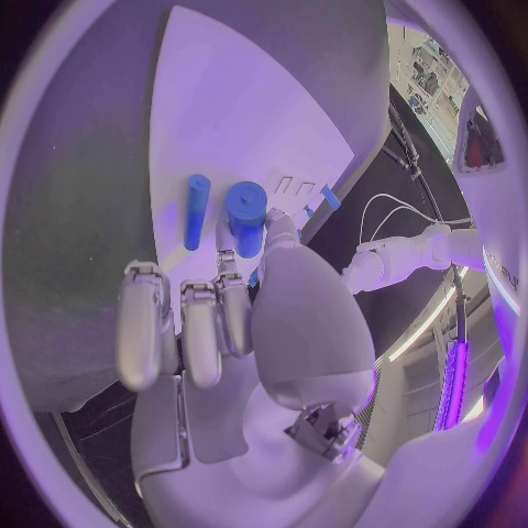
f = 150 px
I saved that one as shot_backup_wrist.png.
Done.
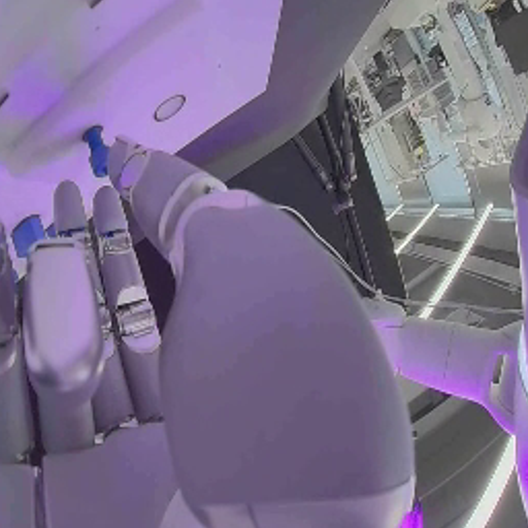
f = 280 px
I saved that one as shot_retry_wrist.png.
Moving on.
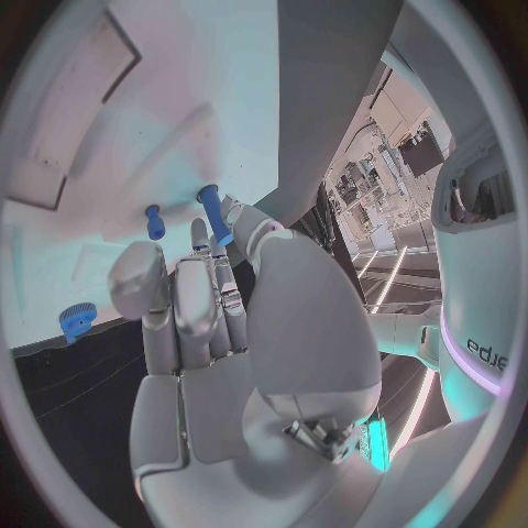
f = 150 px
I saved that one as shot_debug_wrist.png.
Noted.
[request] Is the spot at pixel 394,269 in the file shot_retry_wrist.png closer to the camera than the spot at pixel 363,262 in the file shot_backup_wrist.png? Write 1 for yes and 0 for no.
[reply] 0
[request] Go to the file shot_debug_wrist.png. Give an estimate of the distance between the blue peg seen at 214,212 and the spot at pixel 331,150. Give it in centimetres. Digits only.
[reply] 23.1
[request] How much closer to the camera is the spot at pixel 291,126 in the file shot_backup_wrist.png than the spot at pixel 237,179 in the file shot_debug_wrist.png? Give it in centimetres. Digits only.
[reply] 4.2
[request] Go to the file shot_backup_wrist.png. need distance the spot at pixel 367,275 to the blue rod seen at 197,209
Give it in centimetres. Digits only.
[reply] 41.0
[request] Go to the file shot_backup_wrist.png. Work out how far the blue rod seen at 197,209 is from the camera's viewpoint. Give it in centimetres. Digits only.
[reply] 8.7
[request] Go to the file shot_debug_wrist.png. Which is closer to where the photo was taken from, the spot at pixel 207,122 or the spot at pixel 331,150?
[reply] spot at pixel 207,122
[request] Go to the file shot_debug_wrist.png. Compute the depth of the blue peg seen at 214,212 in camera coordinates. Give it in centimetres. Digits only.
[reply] 12.1
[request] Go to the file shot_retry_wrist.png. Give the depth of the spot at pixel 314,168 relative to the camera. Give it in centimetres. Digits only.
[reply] 69.7
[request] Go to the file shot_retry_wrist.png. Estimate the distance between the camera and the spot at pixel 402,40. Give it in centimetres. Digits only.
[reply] 267.9
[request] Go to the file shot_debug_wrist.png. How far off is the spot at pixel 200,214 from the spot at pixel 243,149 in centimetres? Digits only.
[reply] 7.4
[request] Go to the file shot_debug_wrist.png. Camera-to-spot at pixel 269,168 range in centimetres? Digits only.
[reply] 16.7
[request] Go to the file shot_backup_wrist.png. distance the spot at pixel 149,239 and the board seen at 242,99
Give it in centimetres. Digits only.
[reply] 9.9
